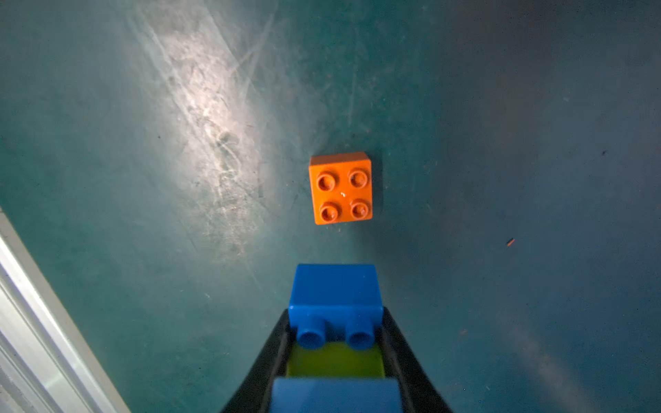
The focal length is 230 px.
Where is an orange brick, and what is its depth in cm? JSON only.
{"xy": [341, 174], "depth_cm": 12.1}
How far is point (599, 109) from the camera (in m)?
0.13
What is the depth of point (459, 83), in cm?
12.5
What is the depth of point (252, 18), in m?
0.11
